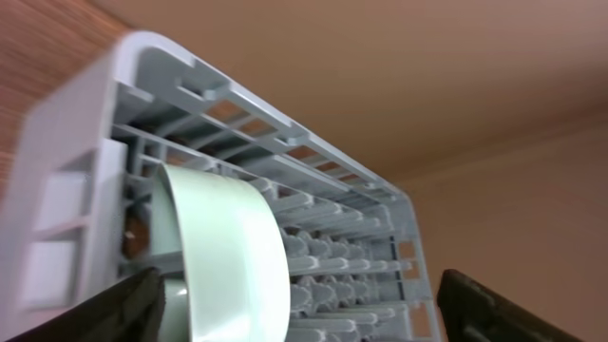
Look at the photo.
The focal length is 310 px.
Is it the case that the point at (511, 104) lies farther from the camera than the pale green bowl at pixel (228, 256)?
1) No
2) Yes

2

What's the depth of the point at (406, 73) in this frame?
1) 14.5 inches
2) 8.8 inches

1

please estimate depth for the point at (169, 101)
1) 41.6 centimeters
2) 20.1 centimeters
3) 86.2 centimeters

2

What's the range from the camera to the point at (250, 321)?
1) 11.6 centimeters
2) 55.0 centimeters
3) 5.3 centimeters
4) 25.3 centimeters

1

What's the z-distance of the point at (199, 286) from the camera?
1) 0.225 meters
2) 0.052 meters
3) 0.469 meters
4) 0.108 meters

4

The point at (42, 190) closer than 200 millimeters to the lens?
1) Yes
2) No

1

